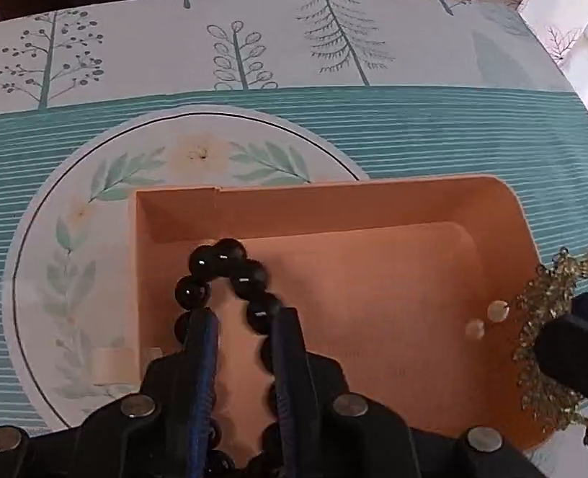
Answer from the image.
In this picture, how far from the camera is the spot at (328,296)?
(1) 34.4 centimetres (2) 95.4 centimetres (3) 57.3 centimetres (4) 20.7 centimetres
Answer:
4
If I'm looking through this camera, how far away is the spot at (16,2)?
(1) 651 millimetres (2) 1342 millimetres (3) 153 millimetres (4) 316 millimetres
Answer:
1
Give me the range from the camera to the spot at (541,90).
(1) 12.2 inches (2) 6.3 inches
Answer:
1
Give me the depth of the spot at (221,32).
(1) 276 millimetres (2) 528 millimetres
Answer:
1
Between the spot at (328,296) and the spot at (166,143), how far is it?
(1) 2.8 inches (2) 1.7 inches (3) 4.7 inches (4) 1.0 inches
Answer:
3
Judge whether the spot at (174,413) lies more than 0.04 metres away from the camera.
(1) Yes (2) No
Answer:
1
